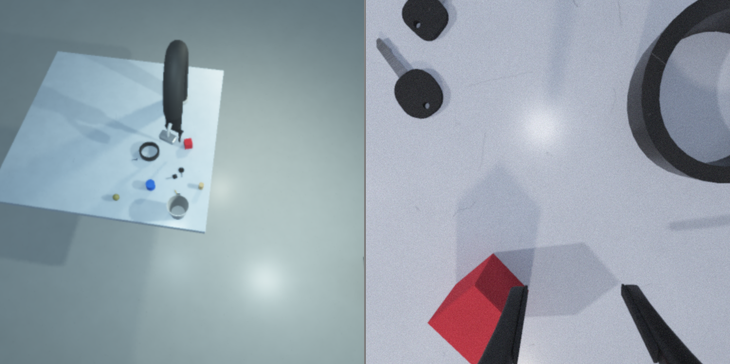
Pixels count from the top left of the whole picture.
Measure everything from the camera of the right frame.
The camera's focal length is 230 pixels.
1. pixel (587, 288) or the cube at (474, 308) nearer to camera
The cube at (474, 308) is nearer the lens.
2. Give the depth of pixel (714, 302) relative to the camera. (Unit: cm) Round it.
It's 16 centimetres away.
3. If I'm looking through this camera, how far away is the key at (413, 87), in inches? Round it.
Its depth is about 5 inches.
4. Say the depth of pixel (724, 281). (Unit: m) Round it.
It's roughly 0.15 metres from the lens.
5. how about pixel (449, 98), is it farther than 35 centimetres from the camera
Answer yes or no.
no
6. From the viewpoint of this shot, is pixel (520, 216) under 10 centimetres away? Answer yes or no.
no
